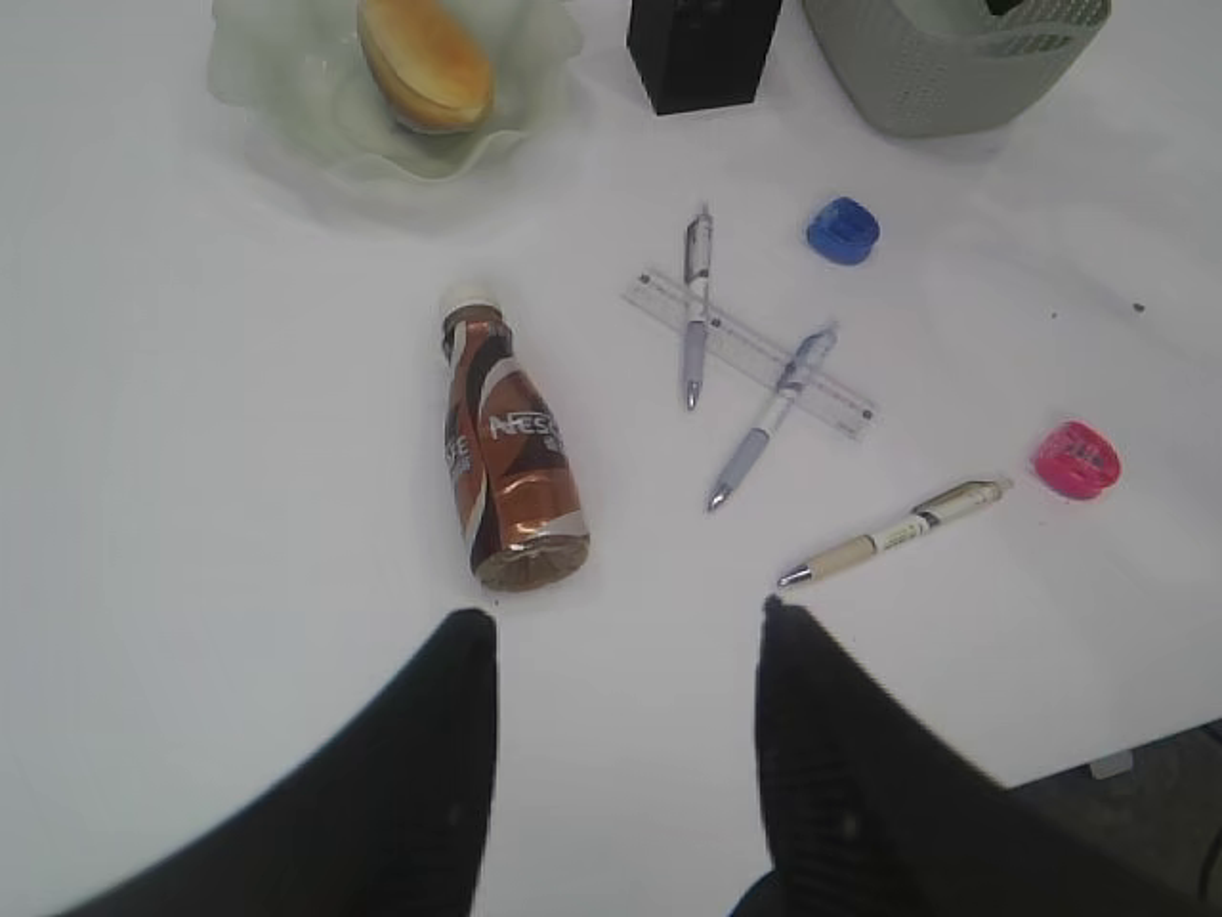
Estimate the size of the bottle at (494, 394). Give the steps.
Physical span ≈ 16.5 cm
Edge pixels: (470, 285), (537, 585)
Apparent span = √((537 - 470)² + (585 - 285)²) = 307 px
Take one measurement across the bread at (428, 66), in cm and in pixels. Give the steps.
Physical span ≈ 7.7 cm
Edge pixels: (369, 66), (491, 66)
Apparent span = 491 - 369 = 122 px
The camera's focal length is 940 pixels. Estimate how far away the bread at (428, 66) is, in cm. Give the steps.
Depth = focal length · physical span / apparent span = 940 · 7.7 / 122 = 59.3 cm
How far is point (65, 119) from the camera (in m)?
0.574
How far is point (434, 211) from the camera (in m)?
0.571
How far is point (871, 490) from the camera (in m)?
0.513
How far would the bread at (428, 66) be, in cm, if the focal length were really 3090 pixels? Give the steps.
Depth = focal length · physical span / apparent span = 3090 · 7.7 / 122 = 195.0 cm
